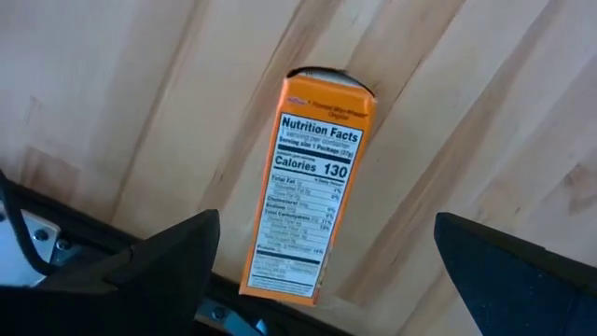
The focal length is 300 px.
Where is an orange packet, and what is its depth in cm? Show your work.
Pixel: (312, 210)
Endpoints: (264, 176), (349, 194)
Span in pixels = √((349 - 264)² + (194 - 176)²) = 87 px
Physical span ≈ 4.0 cm
Distance from the camera = focal length · physical span / span in pixels = 300 · 4.0 / 87 = 13.8 cm
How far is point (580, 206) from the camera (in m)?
0.22
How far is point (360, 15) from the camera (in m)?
0.18
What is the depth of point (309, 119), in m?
0.13
